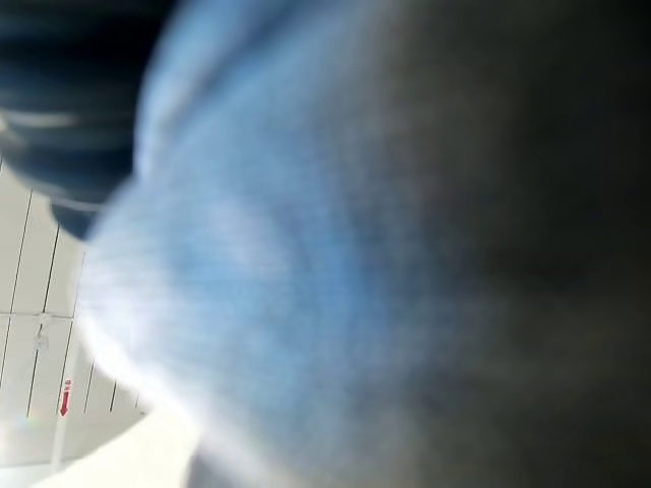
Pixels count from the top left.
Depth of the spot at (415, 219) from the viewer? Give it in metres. 0.040
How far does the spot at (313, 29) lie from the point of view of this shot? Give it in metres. 0.043
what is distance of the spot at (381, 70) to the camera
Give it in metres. 0.040
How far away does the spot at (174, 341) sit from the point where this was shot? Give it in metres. 0.056
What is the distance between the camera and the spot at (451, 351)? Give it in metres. 0.038
